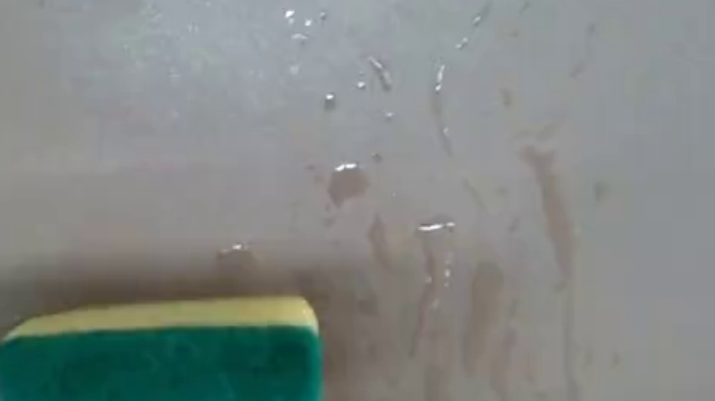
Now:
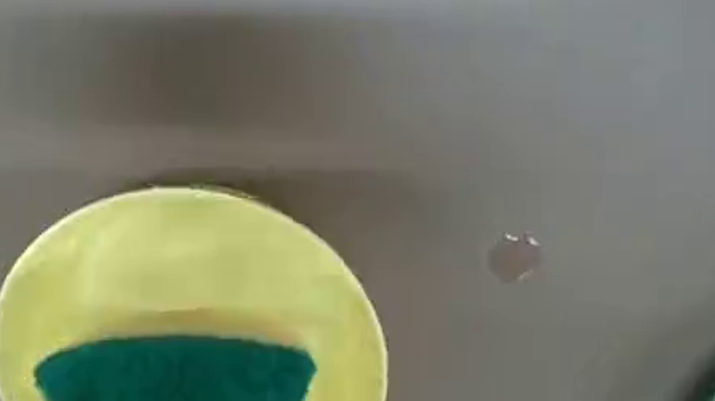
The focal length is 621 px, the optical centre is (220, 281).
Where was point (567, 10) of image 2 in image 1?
out of view
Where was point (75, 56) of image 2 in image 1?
out of view
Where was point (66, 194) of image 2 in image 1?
out of view
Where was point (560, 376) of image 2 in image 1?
out of view
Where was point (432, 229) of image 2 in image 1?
out of view
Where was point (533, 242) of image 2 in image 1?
out of view
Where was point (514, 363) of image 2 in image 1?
out of view
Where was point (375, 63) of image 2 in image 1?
out of view
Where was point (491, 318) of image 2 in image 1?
out of view
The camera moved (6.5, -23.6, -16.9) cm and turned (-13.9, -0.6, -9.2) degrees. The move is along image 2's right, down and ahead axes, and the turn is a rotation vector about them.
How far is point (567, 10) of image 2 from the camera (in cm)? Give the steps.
Match in image 1: out of view, so can't triangulate
Depth ≈ 17.9 cm
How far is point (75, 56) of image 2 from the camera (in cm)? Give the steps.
Match in image 1: out of view, so can't triangulate
Depth ≈ 19.5 cm
